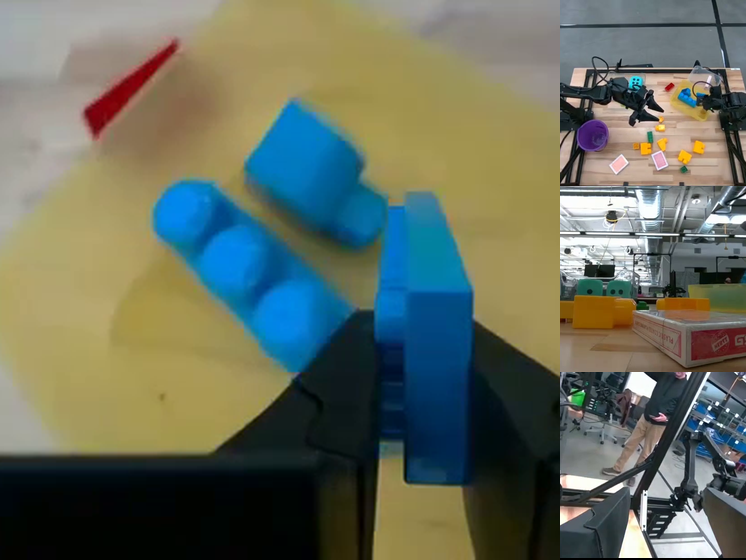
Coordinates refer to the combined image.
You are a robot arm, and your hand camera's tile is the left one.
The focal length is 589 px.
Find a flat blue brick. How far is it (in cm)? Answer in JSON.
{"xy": [423, 329], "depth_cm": 8.2}
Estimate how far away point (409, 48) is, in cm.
29.0
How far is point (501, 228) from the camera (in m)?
0.244
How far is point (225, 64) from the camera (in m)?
0.320
